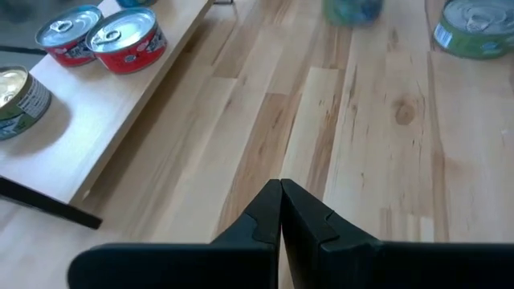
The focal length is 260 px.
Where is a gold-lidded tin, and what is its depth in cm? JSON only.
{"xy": [26, 96], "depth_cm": 27.4}
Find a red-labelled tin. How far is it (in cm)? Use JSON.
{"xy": [125, 40], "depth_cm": 29.0}
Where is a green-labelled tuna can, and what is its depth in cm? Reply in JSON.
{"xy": [357, 16], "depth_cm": 35.7}
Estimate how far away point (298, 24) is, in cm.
38.0
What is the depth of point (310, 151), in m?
0.261
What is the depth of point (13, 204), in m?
0.286
